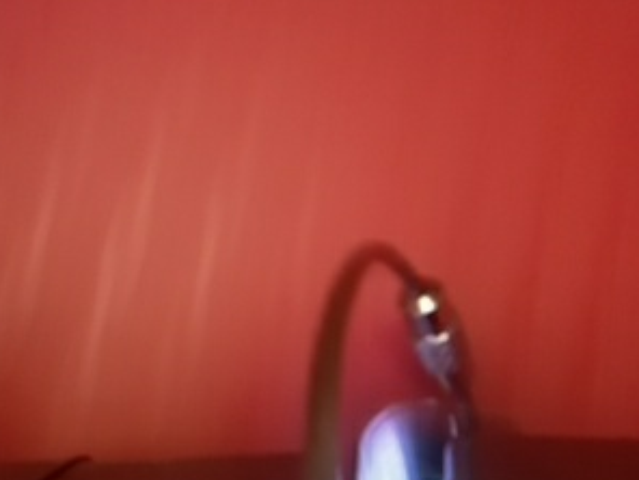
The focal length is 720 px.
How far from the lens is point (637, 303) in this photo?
0.262 feet

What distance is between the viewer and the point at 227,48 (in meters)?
0.083

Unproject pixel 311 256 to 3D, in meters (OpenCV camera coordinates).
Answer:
(-0.001, 0.002, 0.079)

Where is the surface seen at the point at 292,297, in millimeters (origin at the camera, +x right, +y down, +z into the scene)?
(-3, 6, 78)

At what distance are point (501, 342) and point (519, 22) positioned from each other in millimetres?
39

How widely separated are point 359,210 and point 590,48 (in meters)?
0.036

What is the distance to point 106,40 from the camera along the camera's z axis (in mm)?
83

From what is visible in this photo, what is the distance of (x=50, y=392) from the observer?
75 mm

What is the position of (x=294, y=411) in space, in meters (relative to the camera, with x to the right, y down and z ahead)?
(-0.003, 0.018, 0.075)

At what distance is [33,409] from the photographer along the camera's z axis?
2.92 inches

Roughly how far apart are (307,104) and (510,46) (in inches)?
1.03

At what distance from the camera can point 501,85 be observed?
0.277ft

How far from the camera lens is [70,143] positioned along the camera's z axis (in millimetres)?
80

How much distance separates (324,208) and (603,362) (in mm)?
36

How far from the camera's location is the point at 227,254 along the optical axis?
0.078 m

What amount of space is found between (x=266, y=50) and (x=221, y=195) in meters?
0.018

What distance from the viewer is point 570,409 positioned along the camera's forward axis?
7.7cm
